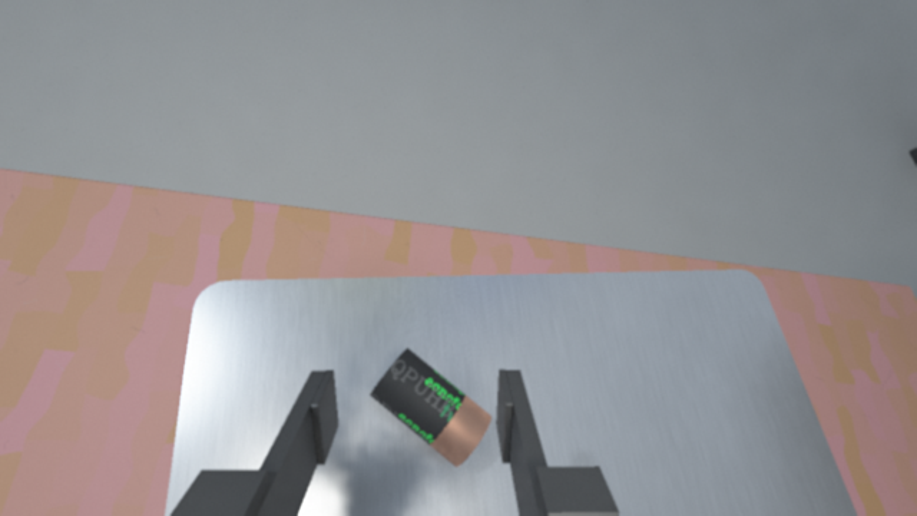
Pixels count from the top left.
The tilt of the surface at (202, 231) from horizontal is 0°.
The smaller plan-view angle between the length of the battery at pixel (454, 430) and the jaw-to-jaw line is 37°.
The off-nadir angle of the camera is 27°.
